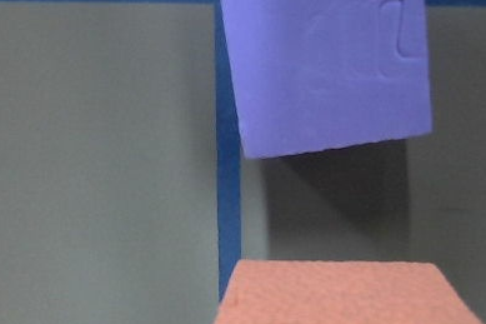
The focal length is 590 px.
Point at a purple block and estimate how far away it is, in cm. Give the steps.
Pixel: (326, 30)
Edges: (229, 52), (425, 27)
Span in the image = sqrt((425 - 229)^2 + (52 - 27)^2) = 198 px
Real span ≈ 5.7 cm
Distance = focal length * real span / span in the image = 590 * 5.7 / 198 = 17.0 cm
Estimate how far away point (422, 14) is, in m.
0.166
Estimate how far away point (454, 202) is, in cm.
24.5
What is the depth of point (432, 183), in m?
0.243
